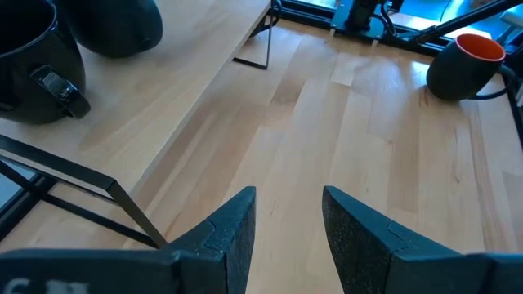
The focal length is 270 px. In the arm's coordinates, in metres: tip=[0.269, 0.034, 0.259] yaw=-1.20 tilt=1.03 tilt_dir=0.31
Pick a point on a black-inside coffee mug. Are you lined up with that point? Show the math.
Black-inside coffee mug: at (42, 73)
Where the gripper would land if it went straight down: below the picture
Gap right in the picture ~ -0.191 m
Gap up in the picture ~ 0.133 m
Picture right, in the arm's axes = (cos(yaw), sin(yaw)) = (cos(-1.20), sin(-1.20)) = (0.362, -0.932)
Picture up, in the arm's axes = (-sin(yaw), cos(yaw)) = (0.932, 0.362)
Move = gap right * picture right + gap up * picture up = -0.191 * (0.362, -0.932) + 0.133 * (0.932, 0.362) = (0.055, 0.226) m
Goal = tip + move = (0.269, 0.034) + (0.055, 0.226) = (0.324, 0.260) m
Distance to move = sqrt(0.055**2 + 0.226**2) = 0.233 m
Lined up (within 0.02 m)? 0.233 >= 0.02, so no
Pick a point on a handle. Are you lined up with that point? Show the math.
Handle: at (75, 107)
Where the gripper would land if it went straight down: below the picture
Gap right in the picture ~ -0.173 m
Gap up in the picture ~ 0.124 m
Picture right, in the arm's axes = (cos(yaw), sin(yaw)) = (cos(-1.20), sin(-1.20)) = (0.362, -0.932)
Picture up, in the arm's axes = (-sin(yaw), cos(yaw)) = (0.932, 0.362)
Move = gap right * picture right + gap up * picture up = -0.173 * (0.362, -0.932) + 0.124 * (0.932, 0.362) = (0.053, 0.206) m
Goal = tip + move = (0.269, 0.034) + (0.053, 0.206) = (0.322, 0.240) m
Distance to move = sqrt(0.053**2 + 0.206**2) = 0.213 m
Lined up (within 0.02 m)? 0.213 >= 0.02, so no
